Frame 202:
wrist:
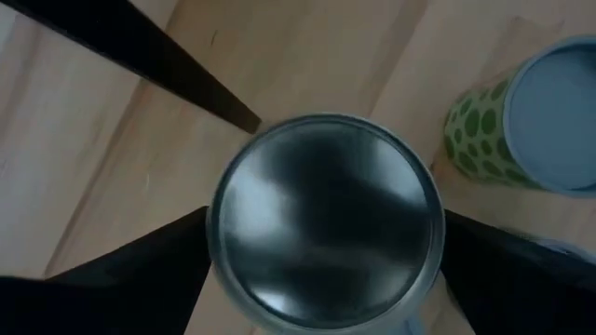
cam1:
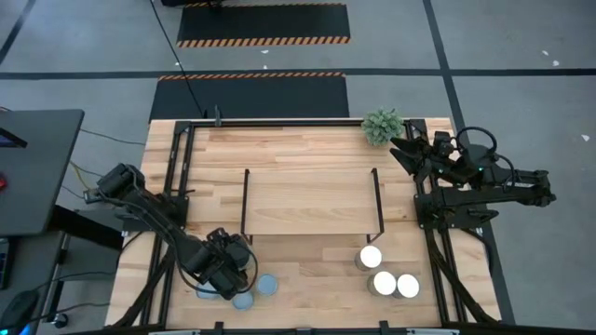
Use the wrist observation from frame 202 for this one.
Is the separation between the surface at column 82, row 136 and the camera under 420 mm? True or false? True.
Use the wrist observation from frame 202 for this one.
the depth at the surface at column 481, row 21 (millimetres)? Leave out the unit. 178
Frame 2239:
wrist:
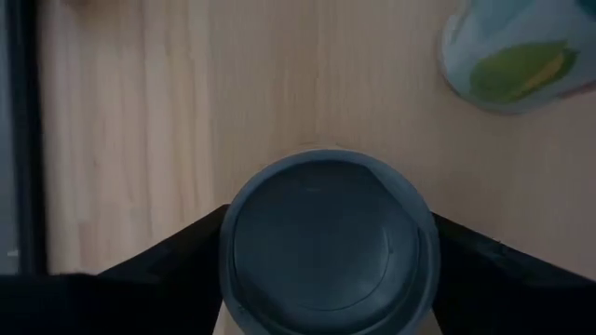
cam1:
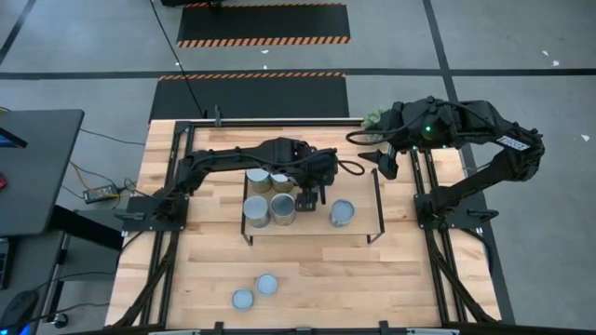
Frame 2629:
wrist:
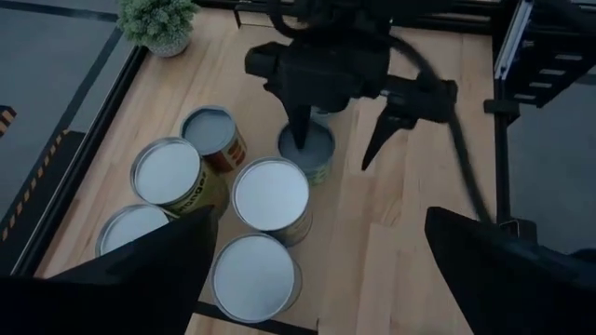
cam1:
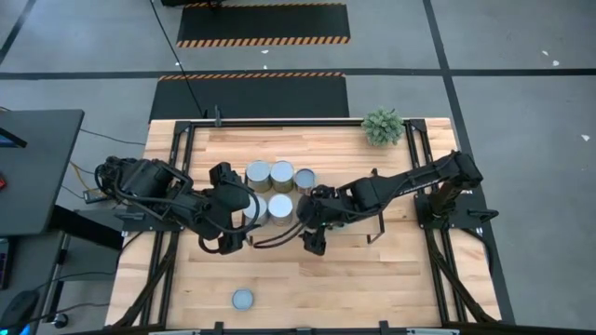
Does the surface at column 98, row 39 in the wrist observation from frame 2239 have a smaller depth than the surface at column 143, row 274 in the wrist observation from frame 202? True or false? False.
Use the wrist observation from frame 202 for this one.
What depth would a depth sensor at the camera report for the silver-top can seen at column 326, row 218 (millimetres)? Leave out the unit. 86
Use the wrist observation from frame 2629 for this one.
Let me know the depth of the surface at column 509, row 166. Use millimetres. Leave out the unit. 514
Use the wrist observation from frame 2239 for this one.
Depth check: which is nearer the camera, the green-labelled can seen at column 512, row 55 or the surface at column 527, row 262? surface at column 527, row 262
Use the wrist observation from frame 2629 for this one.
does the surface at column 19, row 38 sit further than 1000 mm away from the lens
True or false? True.
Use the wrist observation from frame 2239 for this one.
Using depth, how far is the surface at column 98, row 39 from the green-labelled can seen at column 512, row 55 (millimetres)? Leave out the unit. 390
